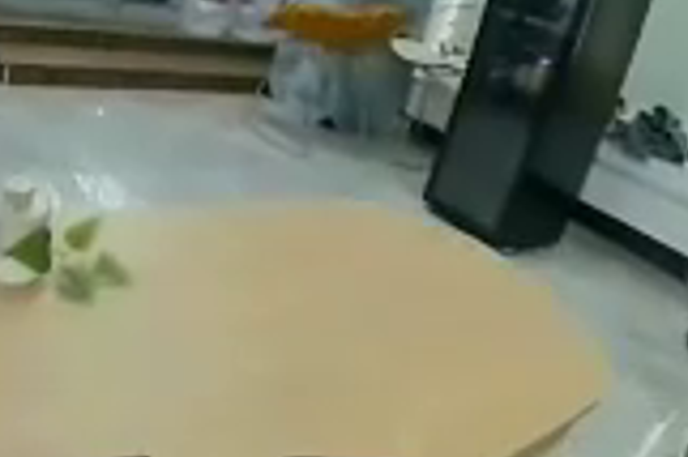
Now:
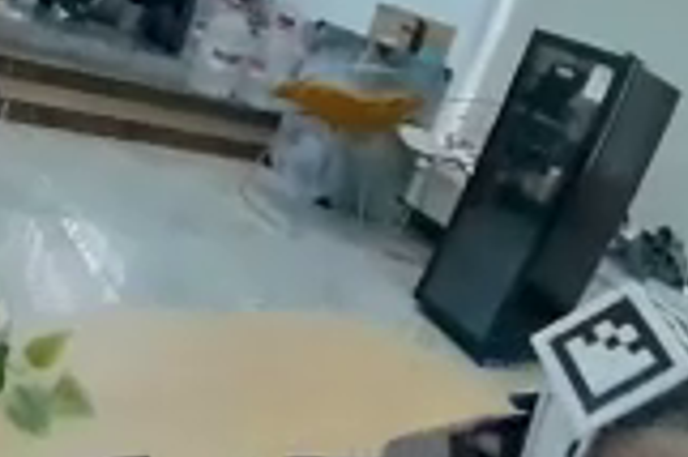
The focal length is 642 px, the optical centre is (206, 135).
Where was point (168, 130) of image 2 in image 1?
[167, 74]
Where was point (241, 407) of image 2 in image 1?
[264, 273]
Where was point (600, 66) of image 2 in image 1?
out of view
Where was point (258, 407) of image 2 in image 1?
[280, 272]
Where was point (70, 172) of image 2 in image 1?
[79, 125]
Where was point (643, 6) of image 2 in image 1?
out of view
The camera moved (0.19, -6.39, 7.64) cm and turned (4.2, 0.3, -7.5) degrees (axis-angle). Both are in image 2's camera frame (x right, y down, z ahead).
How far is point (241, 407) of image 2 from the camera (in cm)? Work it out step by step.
In image 1: (264, 273)
Lens distortion: too large to triangulate
Depth ≈ 63.9 cm
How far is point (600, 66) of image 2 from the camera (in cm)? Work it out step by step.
In image 1: out of view, so can't triangulate
Depth ≈ 179.0 cm
